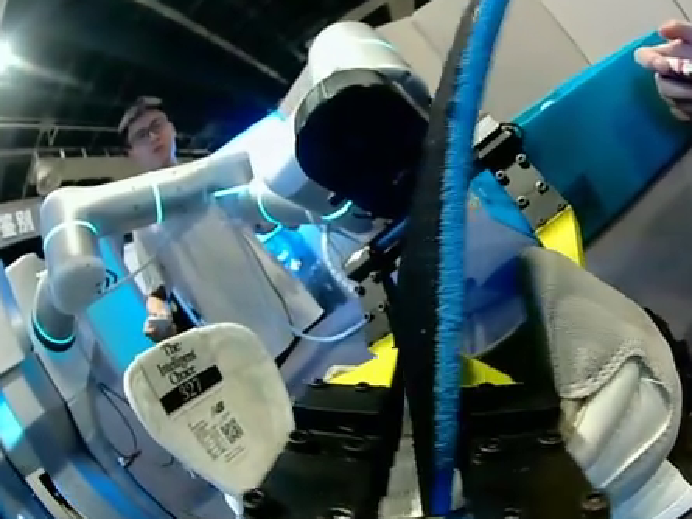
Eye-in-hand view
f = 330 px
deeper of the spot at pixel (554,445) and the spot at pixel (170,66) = The spot at pixel (170,66)
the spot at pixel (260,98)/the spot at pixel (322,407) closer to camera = The spot at pixel (322,407)
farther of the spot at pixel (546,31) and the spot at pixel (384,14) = The spot at pixel (384,14)
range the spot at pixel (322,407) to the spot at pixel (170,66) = 532 centimeters
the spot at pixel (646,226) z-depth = 20 centimeters
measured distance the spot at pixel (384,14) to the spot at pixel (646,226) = 575 centimeters
